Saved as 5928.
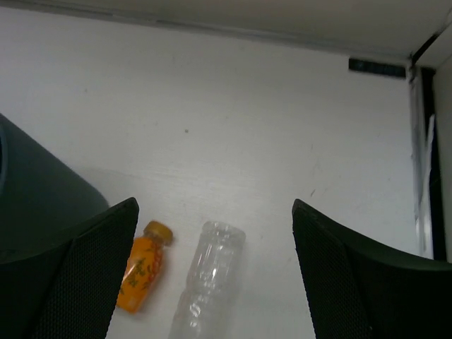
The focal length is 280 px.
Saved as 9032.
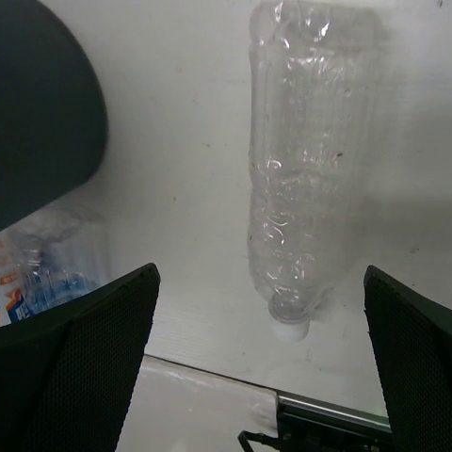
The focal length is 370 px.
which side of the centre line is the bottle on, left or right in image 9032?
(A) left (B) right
B
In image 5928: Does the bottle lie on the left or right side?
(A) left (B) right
A
